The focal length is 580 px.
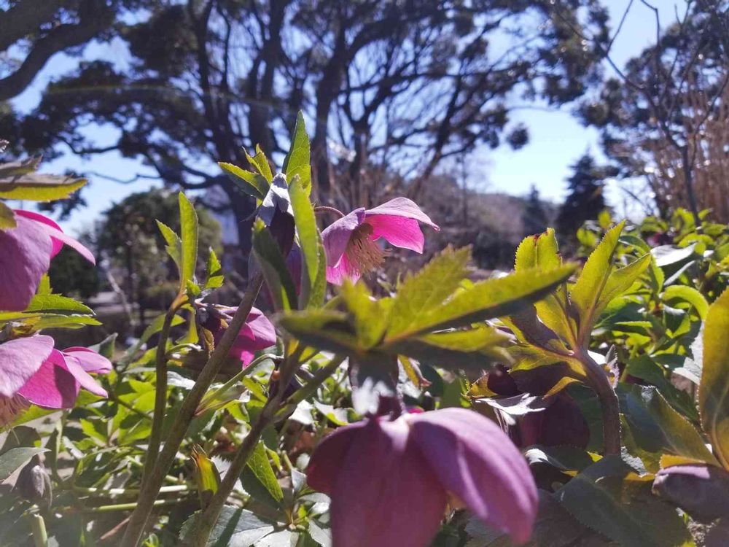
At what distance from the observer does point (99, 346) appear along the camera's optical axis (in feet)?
1.86

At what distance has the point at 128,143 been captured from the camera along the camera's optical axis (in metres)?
8.44

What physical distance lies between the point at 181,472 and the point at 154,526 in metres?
0.10

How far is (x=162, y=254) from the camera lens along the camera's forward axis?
8.05 meters

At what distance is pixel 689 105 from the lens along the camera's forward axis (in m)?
2.75

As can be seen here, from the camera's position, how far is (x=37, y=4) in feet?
17.3

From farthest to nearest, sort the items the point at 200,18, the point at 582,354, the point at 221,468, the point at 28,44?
the point at 200,18, the point at 28,44, the point at 221,468, the point at 582,354

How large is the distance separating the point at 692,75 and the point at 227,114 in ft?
23.7

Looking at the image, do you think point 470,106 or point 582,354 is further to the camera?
point 470,106

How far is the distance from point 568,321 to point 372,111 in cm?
967

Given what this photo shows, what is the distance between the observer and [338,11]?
29.5 feet

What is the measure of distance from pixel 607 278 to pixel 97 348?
1.56 ft

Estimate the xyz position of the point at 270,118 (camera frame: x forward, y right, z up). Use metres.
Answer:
(8.70, -1.43, 2.34)

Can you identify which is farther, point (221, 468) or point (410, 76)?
point (410, 76)

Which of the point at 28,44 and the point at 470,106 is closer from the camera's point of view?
the point at 28,44

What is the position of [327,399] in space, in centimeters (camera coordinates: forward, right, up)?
(60, -4, -13)

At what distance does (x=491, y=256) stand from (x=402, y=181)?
8.36 metres

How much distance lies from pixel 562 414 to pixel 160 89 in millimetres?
8954

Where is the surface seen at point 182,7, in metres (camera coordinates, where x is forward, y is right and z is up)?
(8.50, -2.69, 3.92)

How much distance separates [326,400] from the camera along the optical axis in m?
0.58

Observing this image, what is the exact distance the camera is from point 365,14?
9016 mm

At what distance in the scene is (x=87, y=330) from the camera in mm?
5367

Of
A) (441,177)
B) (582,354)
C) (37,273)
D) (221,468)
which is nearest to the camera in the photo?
(37,273)
